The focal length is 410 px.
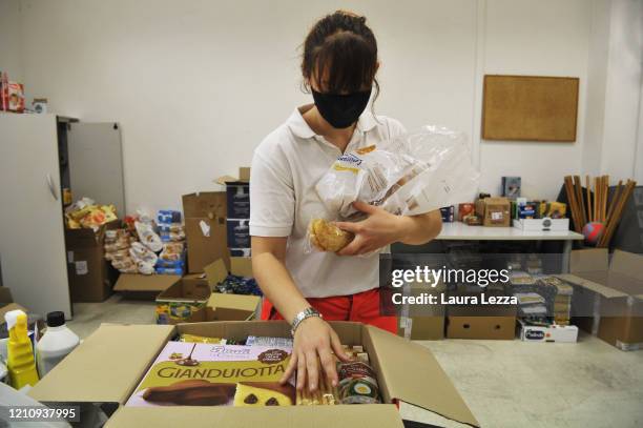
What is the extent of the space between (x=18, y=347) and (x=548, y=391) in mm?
2641

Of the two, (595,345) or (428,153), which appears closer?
(428,153)

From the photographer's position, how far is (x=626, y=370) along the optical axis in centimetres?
266

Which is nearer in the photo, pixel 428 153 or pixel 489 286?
pixel 428 153

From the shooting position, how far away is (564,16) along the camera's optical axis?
3.75 m

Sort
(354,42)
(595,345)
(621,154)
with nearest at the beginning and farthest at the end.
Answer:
1. (354,42)
2. (595,345)
3. (621,154)

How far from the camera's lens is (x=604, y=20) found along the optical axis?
11.9ft

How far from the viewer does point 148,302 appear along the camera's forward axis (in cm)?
383

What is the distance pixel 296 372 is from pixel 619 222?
11.6ft

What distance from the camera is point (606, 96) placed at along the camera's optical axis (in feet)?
11.8

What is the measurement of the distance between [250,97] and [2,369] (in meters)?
3.39

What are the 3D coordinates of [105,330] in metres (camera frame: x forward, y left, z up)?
(0.85, 0.45, -0.24)

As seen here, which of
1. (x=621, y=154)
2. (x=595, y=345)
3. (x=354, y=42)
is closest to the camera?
(x=354, y=42)

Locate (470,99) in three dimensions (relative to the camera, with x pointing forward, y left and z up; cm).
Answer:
(383, -139, 107)

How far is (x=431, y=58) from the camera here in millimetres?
3787

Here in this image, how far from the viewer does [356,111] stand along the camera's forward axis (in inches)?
40.1

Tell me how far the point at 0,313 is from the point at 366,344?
8.07ft

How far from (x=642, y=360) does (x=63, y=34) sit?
5.48 m

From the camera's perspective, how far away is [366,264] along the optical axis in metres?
1.13

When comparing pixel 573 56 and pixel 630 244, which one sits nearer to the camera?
pixel 630 244

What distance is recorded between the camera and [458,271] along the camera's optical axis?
3355mm

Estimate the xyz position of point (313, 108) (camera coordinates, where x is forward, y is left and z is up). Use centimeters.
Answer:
(113, 2, 29)

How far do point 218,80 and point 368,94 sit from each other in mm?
3242
